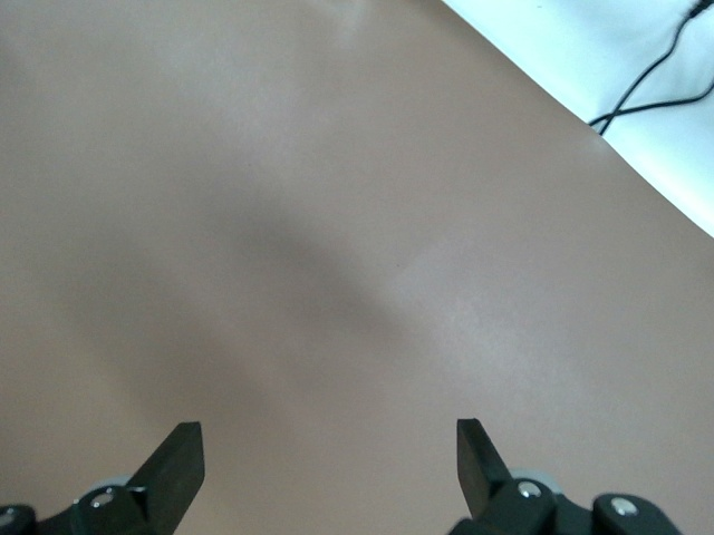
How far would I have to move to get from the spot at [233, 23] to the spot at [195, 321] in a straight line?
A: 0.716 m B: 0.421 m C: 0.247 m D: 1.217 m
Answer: B
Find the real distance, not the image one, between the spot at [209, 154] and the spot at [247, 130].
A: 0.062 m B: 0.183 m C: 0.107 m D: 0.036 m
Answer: A
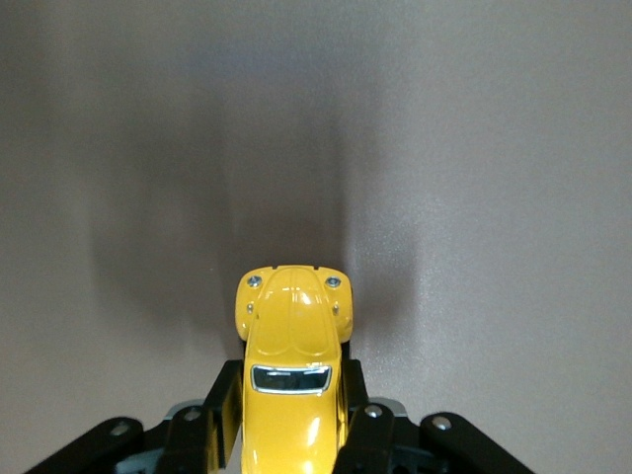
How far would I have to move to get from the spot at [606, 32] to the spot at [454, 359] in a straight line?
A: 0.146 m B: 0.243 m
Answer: A
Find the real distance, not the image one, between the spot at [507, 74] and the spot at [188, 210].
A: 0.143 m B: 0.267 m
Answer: A
